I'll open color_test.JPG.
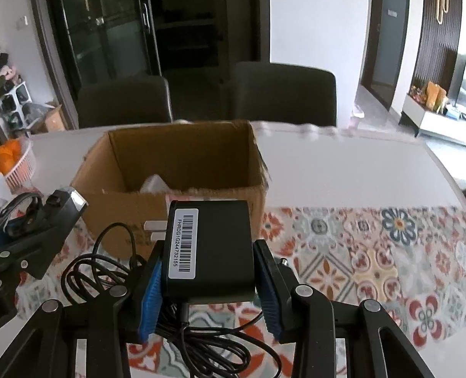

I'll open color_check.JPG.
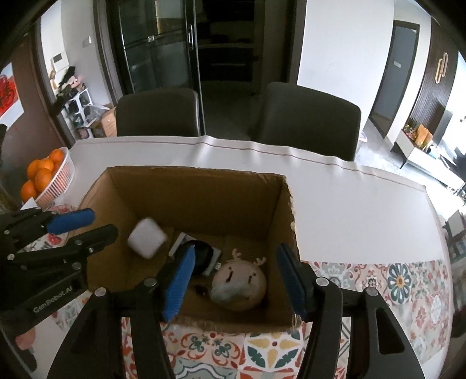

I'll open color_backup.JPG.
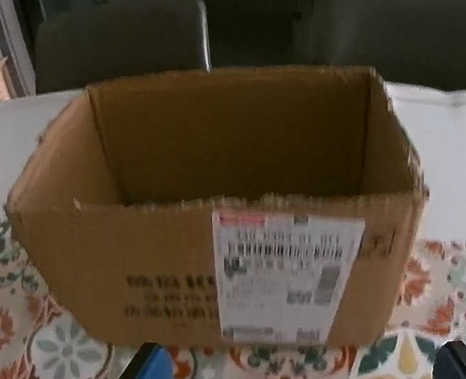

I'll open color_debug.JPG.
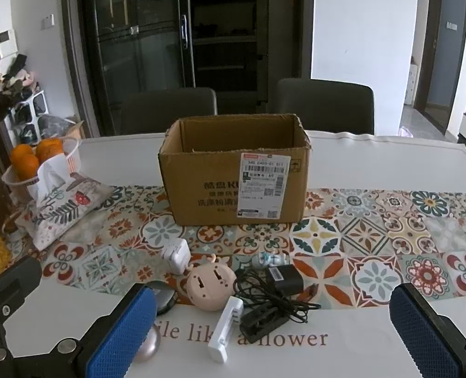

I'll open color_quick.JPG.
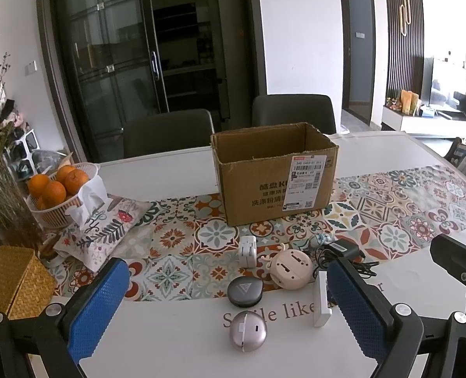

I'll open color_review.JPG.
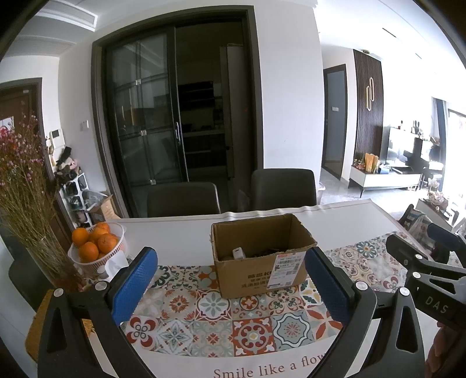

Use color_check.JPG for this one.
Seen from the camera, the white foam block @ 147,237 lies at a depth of 0.22 m.
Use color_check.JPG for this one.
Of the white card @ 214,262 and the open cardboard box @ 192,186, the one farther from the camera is the white card.
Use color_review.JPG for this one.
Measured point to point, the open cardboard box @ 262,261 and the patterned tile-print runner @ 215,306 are 0.18 m apart.
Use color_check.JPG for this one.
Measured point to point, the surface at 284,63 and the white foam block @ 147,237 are 1.38 m apart.
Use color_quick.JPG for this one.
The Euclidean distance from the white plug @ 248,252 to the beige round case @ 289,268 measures 0.07 m.
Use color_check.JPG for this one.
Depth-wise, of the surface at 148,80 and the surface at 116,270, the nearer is the surface at 116,270.
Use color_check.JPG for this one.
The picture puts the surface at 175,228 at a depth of 0.29 m.
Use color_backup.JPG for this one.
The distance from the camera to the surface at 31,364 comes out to 0.31 m.
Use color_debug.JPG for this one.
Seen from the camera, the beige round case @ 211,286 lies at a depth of 0.37 m.
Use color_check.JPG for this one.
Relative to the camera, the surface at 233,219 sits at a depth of 0.25 m.
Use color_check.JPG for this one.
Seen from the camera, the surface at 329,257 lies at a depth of 0.28 m.
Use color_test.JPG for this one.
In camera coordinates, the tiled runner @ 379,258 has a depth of 0.34 m.
